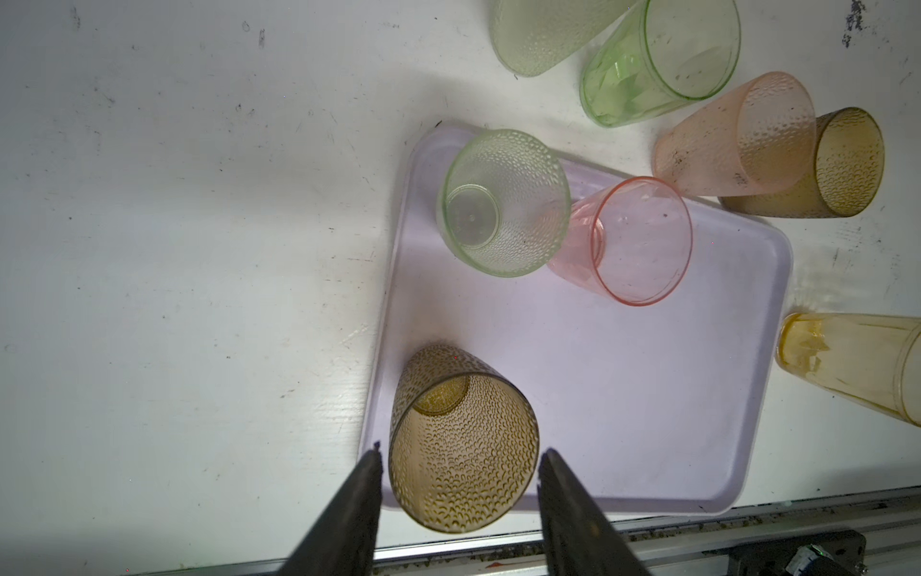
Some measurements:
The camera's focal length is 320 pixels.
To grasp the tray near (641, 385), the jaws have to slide right.
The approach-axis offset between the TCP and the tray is sixteen centimetres.
